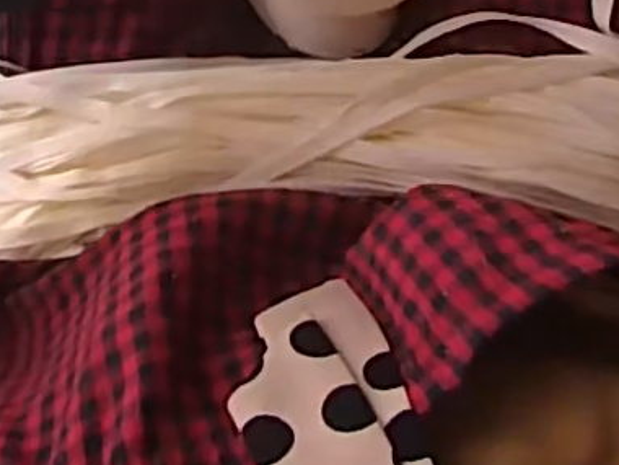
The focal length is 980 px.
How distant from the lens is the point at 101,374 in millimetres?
277

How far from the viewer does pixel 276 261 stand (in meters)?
0.324

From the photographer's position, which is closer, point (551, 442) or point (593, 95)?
point (551, 442)

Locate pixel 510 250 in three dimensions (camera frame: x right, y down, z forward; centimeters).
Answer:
(5.6, 0.5, 26.8)

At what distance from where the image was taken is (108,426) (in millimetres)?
266

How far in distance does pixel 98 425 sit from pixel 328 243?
0.339 ft

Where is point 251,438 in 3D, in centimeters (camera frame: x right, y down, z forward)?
(-1.5, 5.5, 26.2)

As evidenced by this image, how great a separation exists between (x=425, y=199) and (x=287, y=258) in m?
0.055

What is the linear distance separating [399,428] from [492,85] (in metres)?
0.162

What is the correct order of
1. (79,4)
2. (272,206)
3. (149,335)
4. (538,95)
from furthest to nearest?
(79,4)
(538,95)
(272,206)
(149,335)

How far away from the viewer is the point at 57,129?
0.398m

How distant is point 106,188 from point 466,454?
0.633ft

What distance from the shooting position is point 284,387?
270mm

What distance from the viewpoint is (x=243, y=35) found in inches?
17.12

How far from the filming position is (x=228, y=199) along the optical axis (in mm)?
322

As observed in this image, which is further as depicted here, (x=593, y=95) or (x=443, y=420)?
(x=593, y=95)

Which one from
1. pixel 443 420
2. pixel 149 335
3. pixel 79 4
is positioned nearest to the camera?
pixel 443 420

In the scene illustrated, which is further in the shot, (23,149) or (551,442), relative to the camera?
(23,149)

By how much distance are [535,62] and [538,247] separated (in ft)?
0.451

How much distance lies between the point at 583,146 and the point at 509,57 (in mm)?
51

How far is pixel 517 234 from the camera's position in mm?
273

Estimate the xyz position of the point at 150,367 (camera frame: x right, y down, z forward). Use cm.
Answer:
(-4.4, 3.7, 27.0)

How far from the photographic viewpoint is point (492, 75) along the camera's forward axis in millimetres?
378
